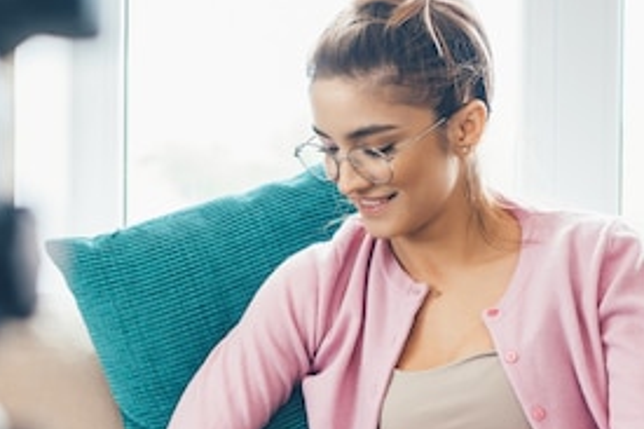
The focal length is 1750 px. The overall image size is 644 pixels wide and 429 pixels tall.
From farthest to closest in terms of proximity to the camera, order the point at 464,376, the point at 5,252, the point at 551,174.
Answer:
the point at 551,174 → the point at 464,376 → the point at 5,252

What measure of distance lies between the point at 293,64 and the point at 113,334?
29.8 inches

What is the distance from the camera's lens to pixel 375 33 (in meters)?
2.03

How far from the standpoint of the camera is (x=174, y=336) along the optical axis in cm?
217

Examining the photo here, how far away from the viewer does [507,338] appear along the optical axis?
2016 mm

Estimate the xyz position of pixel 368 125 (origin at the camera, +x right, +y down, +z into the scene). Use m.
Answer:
(0.05, -0.10, 2.02)

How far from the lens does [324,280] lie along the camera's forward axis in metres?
2.13

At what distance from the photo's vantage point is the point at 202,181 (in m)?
2.78

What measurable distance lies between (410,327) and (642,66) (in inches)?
34.0

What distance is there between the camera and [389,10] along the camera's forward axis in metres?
2.05

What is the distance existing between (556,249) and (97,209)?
93 centimetres

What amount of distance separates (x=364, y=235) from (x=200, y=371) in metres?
0.26

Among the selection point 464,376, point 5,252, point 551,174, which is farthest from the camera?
point 551,174

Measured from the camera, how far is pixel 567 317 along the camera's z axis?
2011mm

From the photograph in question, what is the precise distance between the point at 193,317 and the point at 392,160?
36cm

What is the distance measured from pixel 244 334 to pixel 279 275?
0.29ft

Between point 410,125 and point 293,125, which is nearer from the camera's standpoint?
point 410,125

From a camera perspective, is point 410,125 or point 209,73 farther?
point 209,73

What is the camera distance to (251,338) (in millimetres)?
2109

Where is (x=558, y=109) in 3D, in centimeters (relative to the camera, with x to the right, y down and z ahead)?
(36, -16, 274)

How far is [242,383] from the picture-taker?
6.85 feet

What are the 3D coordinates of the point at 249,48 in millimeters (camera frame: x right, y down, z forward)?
(-115, -262, 2786)

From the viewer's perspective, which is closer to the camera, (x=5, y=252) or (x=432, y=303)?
(x=5, y=252)
